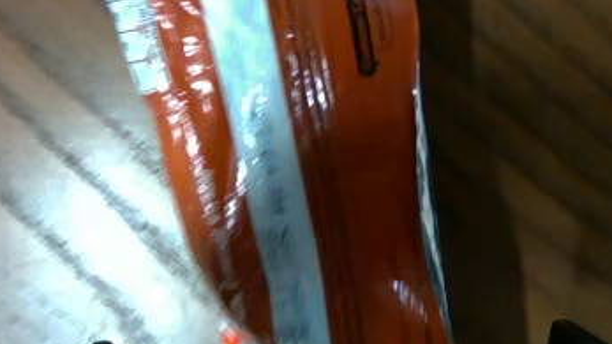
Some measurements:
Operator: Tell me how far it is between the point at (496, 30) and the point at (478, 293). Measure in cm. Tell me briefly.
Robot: Estimated: 5.2 centimetres.
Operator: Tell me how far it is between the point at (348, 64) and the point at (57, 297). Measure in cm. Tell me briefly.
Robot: Estimated: 8.7 centimetres.
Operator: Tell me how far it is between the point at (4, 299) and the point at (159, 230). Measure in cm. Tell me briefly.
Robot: Estimated: 4.2 centimetres.
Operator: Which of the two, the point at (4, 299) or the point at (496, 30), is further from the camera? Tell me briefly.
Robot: The point at (4, 299), by depth.
